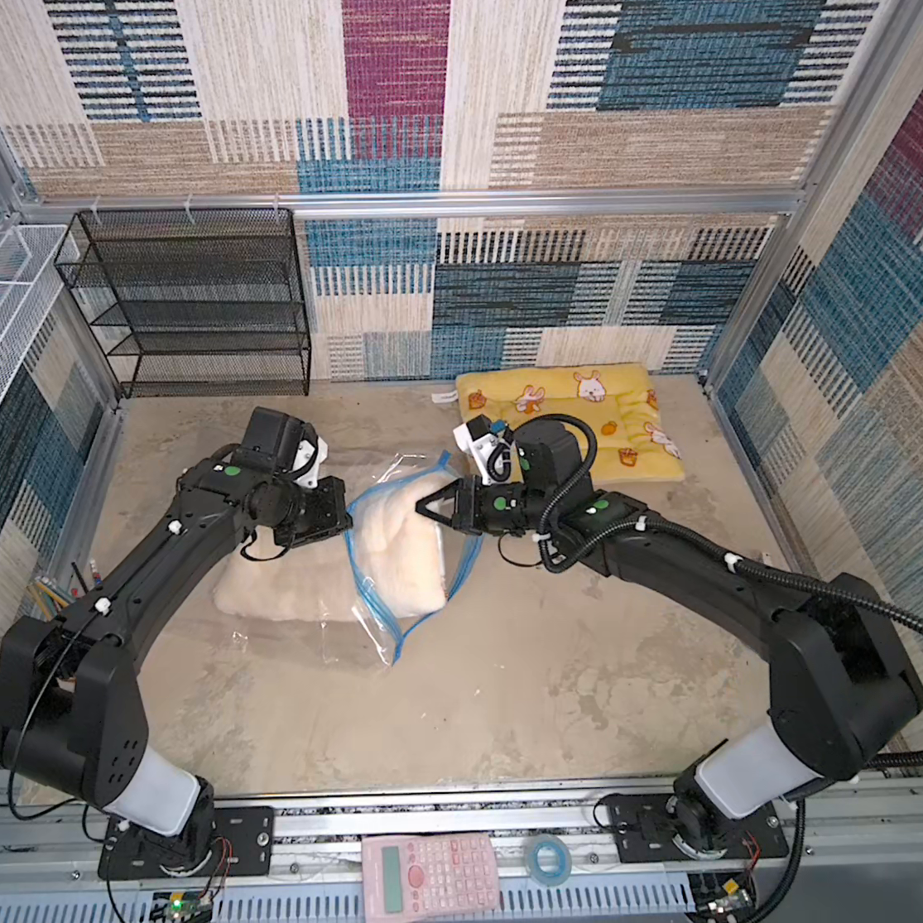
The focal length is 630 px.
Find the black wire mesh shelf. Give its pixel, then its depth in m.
(183, 303), 1.108 m
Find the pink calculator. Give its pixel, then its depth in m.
(403, 877), 0.715 m
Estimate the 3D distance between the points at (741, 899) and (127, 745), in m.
0.72
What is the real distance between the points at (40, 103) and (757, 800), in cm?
116.6
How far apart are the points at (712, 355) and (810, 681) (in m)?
0.91
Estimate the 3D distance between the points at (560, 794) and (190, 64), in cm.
104.9
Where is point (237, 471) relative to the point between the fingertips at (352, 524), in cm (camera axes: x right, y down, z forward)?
-10.1, -8.1, -22.5
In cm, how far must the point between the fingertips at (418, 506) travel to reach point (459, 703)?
27.8
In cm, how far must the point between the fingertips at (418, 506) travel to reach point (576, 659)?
32.4
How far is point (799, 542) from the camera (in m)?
1.03
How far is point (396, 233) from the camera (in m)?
1.02
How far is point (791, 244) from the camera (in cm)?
100.8
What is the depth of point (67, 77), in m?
0.81
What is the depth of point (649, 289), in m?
1.11
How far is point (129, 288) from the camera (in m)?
1.09
